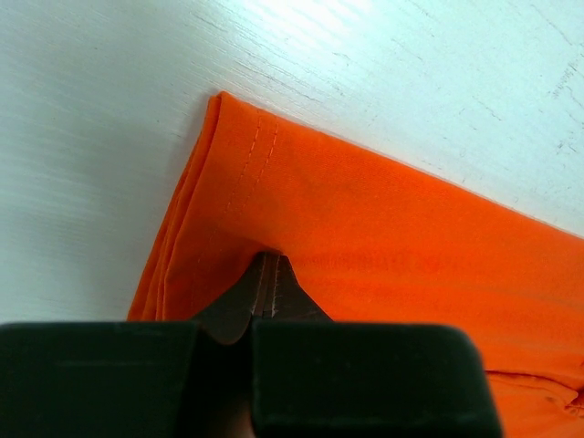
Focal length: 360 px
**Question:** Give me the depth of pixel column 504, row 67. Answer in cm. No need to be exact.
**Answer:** 13

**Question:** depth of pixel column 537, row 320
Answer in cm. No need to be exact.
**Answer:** 22

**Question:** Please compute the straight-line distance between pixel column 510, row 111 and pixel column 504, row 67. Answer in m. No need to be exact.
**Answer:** 0.02

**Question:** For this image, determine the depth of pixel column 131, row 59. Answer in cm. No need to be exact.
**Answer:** 10

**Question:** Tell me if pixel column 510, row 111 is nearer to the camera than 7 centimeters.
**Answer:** No

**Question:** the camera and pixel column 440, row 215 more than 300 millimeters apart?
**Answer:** No

